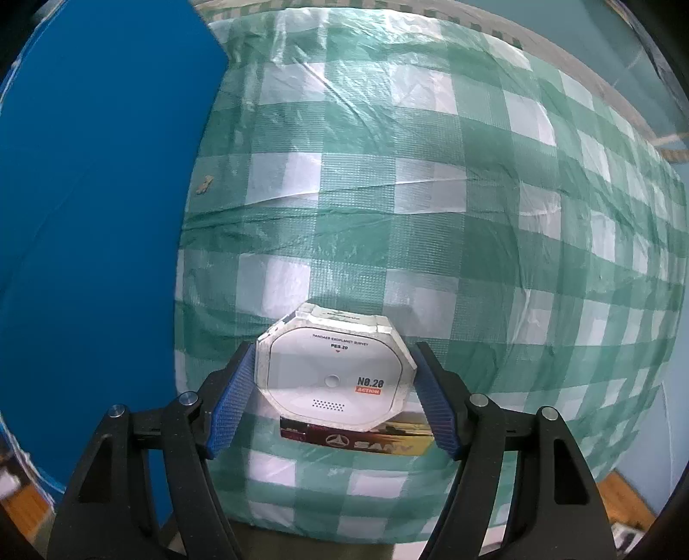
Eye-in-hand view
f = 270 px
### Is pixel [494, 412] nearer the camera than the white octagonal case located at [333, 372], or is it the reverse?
Should be pixel [494, 412].

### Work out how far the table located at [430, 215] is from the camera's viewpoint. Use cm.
Around 11.4 centimeters.

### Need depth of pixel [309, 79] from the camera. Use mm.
I'd say 111 millimeters.

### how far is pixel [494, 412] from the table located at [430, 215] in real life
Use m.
They're about 0.087 meters apart.

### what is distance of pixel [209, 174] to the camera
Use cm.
Looks like 11.9 centimeters.

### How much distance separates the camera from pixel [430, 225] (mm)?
About 115 millimeters.

